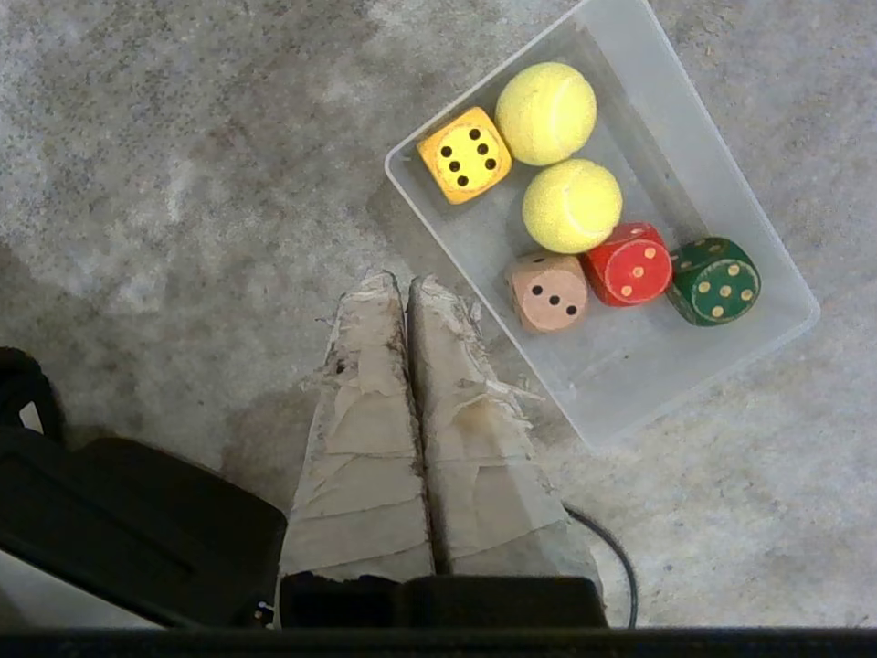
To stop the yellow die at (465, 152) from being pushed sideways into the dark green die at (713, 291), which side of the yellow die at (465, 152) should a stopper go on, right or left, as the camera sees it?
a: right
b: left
a
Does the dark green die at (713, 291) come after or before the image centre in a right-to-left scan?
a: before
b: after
a
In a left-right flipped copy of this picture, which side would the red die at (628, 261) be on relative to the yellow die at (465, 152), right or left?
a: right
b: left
b
